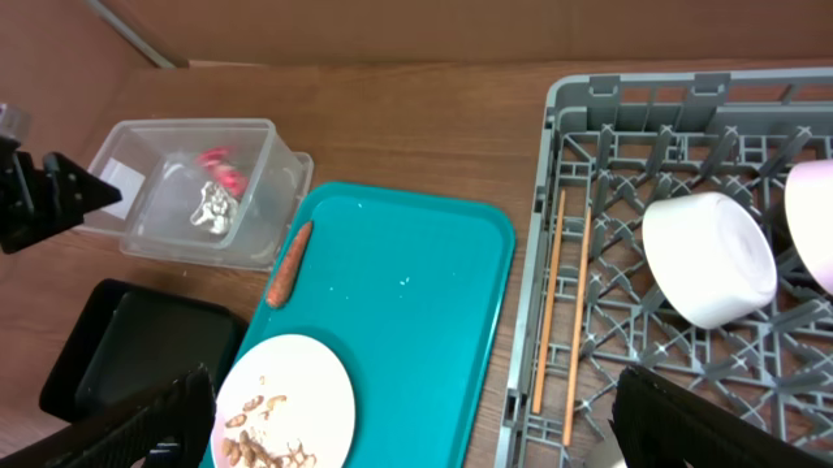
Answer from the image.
[request] On which side, left or right, of the fingers is the cup at pixel column 707, row 247?
[reply] right
[request] Report the distance the cup at pixel column 707, row 247 lies ahead of the fingertips along the gripper's heading.
[reply] 8.7 inches
[request] Is the gripper going to be short of the dish rack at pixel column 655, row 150 even after moving 20 inches in the direction it points? Answer yes or no.
[reply] no
[request] Give me the side offset to the dish rack, measured from the fingertips.
[reply] 9.8 inches right
